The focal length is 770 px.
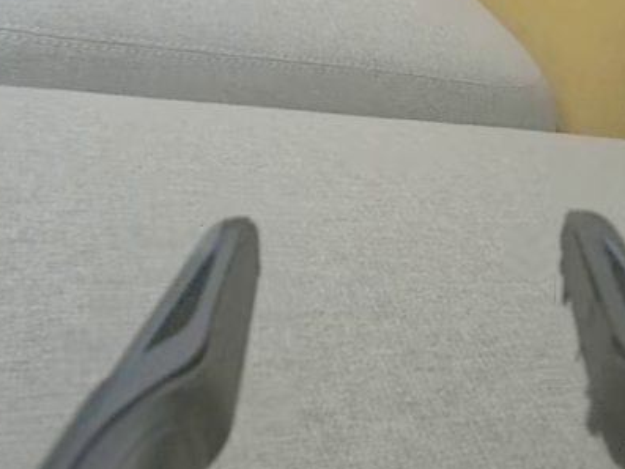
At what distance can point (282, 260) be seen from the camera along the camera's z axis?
1.016 feet

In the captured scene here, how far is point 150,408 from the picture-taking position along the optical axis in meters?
0.078

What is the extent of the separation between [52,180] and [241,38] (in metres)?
0.299

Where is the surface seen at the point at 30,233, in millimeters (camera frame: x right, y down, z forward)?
(-103, -1, 297)

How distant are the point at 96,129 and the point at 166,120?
3.7 cm

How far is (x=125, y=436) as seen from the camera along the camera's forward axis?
0.075 meters

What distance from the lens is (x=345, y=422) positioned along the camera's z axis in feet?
0.820

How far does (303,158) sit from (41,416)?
0.642 feet

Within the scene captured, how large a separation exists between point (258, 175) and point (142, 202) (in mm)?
61

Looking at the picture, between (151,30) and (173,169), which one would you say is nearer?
(173,169)

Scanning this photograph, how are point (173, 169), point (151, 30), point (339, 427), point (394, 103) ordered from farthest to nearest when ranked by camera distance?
point (394, 103)
point (151, 30)
point (173, 169)
point (339, 427)

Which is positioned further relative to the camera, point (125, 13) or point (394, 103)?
point (394, 103)

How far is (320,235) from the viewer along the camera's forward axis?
0.328 m

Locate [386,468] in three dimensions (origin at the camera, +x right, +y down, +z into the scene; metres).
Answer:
(0.023, 0.071, 0.239)

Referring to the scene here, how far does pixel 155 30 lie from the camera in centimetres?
57.4

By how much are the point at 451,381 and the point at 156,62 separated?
383 millimetres

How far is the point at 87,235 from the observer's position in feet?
0.987

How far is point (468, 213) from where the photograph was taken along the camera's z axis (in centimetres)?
37.0

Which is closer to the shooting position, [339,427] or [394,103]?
[339,427]

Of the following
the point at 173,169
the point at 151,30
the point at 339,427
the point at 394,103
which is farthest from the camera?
the point at 394,103

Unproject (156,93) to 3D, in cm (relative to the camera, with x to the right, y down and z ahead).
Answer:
(-11.3, -10.4, 57.3)

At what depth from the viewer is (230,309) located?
9.4 cm

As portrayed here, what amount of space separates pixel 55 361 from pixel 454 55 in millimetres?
507
